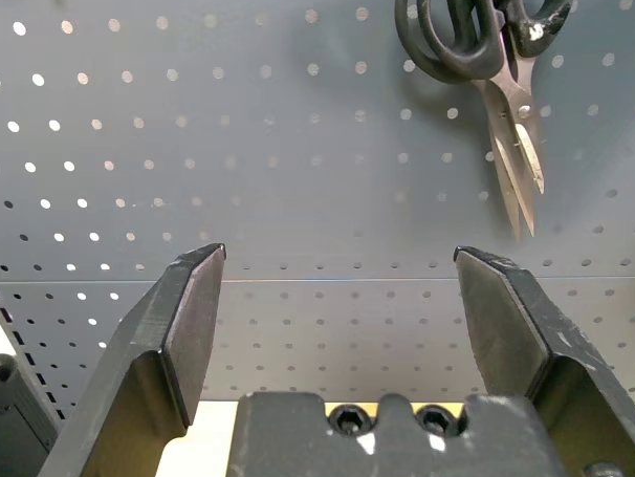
Find which of pixel [110, 285] and the black scissors located at [460, 47] lies farther from the camera. Pixel [110, 285]
How far does the camera sit from pixel [213, 237]? 25.3 cm
From where this photo was taken, how far away is pixel [176, 120]? 21.7 cm
What's the camera's distance to pixel [507, 22]? 16.3 cm
how far away is pixel [572, 134] from the camera in this shot 21.7 cm
Report the depth value at pixel [393, 221]. 24.5 cm
the depth at pixel [274, 136]? 22.1 cm
Judging from the image, how far is pixel [572, 134] from the black scissors located at [460, 47]? 9.4 cm
